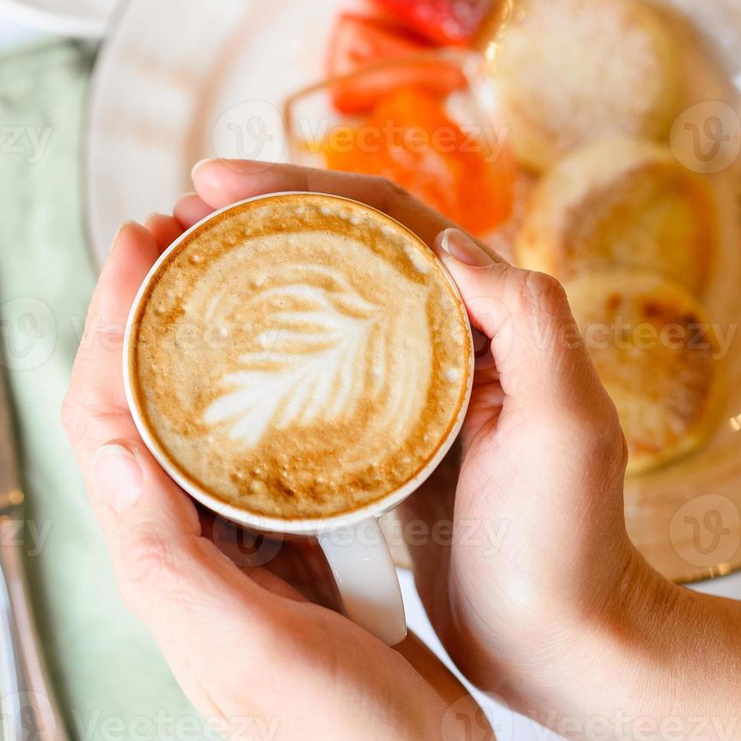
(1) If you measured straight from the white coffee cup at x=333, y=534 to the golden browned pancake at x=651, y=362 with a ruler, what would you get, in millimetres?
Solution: 151 mm
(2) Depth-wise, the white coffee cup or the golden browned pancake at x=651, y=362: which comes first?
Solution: It's the white coffee cup.
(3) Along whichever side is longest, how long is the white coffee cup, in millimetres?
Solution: 104 mm.
